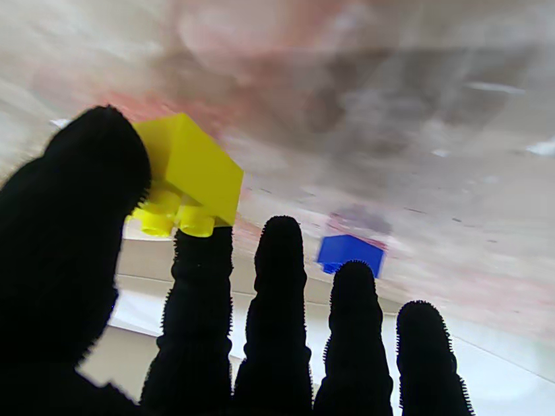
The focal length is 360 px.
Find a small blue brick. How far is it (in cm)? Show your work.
Position in the image: (343, 249)
Edge pixels: (319, 252), (382, 258)
Apparent span = √((382 - 319)² + (258 - 252)²) = 63 px
Physical span ≈ 4.1 cm
Depth = focal length × physical span / apparent span = 360 × 4.1 / 63 = 23.4 cm
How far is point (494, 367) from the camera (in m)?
0.38
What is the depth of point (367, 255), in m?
0.23
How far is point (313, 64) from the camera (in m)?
0.09
